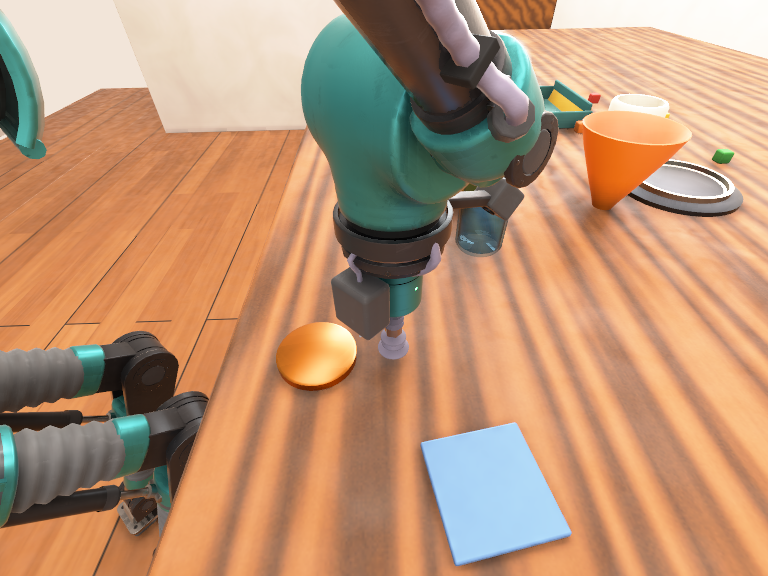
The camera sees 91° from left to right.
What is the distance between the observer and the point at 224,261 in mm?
1658

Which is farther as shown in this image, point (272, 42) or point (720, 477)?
point (272, 42)

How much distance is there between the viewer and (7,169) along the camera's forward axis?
2.41 meters

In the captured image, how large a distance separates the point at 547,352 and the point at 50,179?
119.15 inches

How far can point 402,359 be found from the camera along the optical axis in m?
0.31

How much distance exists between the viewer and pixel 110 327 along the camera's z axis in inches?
54.10

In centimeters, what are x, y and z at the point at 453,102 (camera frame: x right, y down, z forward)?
(2.0, -5.4, 10.9)

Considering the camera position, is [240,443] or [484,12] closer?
[240,443]

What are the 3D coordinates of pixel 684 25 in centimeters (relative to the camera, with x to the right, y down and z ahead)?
(199.6, -174.3, 249.3)

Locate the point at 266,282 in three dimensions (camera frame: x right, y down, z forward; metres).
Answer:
(-0.121, -0.006, 0.386)

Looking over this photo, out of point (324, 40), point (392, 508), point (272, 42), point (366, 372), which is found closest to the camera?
point (324, 40)

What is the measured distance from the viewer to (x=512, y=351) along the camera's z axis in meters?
0.32

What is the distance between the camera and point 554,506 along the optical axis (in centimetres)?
22.3

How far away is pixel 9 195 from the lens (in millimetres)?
2147

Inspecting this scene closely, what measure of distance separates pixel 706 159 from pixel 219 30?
9.299ft

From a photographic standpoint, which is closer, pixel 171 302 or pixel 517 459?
pixel 517 459

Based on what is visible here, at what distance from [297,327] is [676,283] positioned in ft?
1.23

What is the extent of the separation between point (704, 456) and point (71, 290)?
196.4cm

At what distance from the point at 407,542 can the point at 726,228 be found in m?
0.51

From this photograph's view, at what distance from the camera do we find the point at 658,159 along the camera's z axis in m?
0.40

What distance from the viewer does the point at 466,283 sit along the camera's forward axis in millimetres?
380

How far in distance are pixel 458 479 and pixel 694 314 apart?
27.8 centimetres

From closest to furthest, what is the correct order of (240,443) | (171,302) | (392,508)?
(392,508) → (240,443) → (171,302)
